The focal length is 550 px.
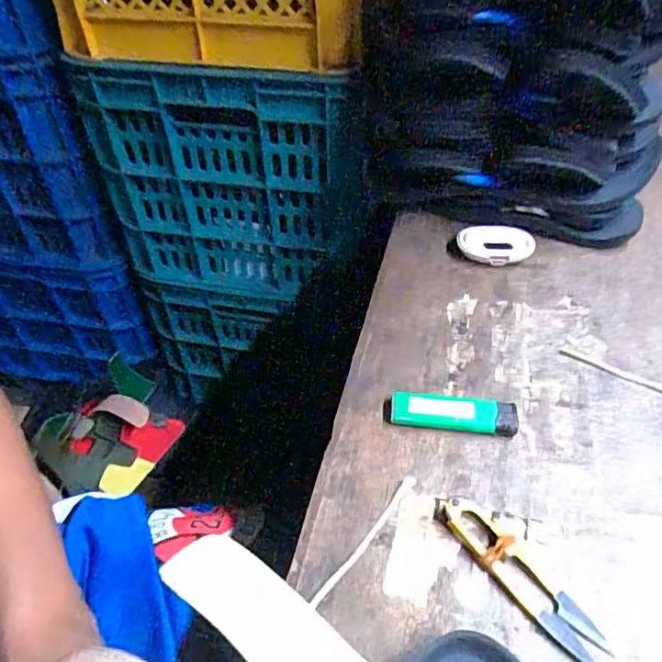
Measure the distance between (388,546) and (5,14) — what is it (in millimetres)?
601

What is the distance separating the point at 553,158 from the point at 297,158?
28.0 centimetres

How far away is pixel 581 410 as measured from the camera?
371mm

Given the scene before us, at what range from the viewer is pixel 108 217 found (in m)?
0.71

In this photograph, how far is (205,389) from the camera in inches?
36.43

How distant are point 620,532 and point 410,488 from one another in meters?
0.12

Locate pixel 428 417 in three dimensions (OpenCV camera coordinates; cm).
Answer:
(6.3, 5.6, 35.8)

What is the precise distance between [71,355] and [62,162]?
384mm

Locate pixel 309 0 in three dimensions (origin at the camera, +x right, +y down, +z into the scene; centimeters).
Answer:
(-1.9, -29.7, 48.6)

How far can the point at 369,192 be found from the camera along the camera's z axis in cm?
61.6

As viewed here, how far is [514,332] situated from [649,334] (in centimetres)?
9.9

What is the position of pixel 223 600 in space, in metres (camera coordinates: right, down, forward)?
(-0.041, 0.103, 0.212)

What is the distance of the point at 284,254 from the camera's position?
707 mm

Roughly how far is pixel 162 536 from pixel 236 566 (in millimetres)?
243

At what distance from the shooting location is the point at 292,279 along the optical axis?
0.75 m

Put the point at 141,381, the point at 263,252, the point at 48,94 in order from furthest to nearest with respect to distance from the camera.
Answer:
the point at 141,381, the point at 263,252, the point at 48,94

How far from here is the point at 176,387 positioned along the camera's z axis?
3.051 feet

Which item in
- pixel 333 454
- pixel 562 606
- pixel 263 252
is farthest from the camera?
pixel 263 252

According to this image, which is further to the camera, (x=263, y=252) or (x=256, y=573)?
(x=263, y=252)

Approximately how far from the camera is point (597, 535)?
0.32m

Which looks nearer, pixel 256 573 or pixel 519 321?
pixel 256 573

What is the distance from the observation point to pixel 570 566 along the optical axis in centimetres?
30.3

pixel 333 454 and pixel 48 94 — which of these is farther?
pixel 48 94
